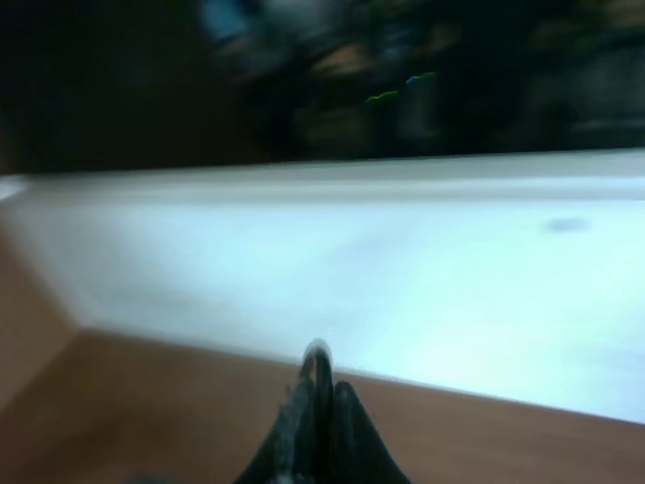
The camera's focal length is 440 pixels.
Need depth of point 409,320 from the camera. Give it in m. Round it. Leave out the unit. 0.66
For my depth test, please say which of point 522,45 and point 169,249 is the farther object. point 522,45
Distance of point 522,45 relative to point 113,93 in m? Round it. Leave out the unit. 1.38
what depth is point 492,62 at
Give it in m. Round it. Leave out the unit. 1.64
